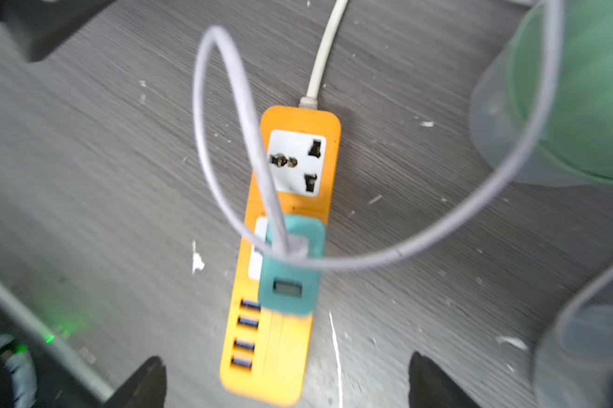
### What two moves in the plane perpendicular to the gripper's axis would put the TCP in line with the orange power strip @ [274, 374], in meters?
Go 0.011 meters left and 0.065 meters down.

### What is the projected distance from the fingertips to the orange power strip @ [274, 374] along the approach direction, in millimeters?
Estimated 45 millimeters.

